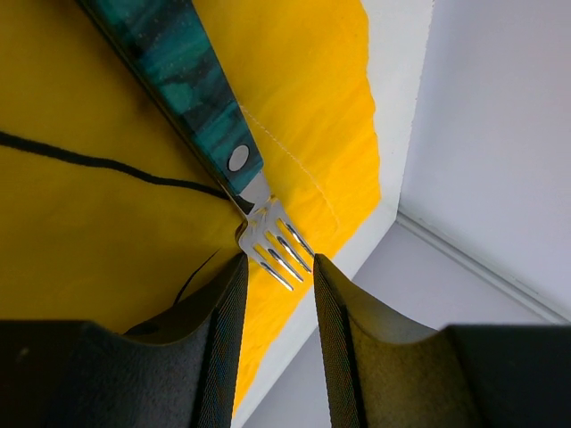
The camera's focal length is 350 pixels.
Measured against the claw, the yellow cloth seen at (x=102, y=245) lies left.
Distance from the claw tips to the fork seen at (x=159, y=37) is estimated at 10.7 centimetres.
